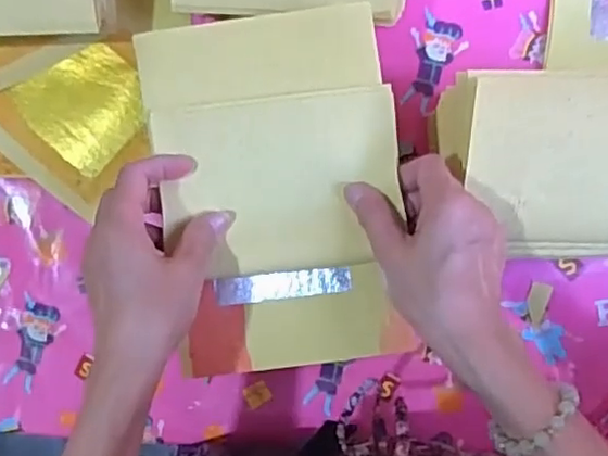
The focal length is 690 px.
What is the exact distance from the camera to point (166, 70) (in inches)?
17.47

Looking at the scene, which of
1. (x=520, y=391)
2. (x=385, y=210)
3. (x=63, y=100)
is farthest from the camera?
(x=63, y=100)

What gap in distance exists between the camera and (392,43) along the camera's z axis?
55.6cm

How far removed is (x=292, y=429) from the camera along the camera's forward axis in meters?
0.567

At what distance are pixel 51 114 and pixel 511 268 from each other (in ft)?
1.295

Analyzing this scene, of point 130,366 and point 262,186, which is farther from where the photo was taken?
point 262,186

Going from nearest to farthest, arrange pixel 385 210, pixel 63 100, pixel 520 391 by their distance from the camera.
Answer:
1. pixel 520 391
2. pixel 385 210
3. pixel 63 100

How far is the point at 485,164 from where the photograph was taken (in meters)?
0.450

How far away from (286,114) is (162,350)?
0.566 feet

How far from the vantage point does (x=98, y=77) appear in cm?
55.2

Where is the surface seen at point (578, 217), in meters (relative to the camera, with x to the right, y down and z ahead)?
(0.189, -0.007, 0.475)

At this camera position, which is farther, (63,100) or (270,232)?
(63,100)

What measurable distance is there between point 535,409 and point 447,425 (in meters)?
0.226

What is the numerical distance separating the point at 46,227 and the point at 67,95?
0.109 meters

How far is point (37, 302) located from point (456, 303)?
1.171ft

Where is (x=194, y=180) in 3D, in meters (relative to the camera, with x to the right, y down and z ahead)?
(-0.072, -0.031, 0.452)

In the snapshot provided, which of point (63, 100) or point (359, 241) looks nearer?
point (359, 241)

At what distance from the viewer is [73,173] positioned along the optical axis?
552 mm

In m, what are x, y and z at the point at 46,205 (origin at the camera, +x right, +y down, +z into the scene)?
(-0.210, -0.018, 0.555)

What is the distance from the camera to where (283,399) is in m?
0.568

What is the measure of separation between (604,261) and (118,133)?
41.2cm

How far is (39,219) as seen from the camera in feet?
1.825

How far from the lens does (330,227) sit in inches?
17.68
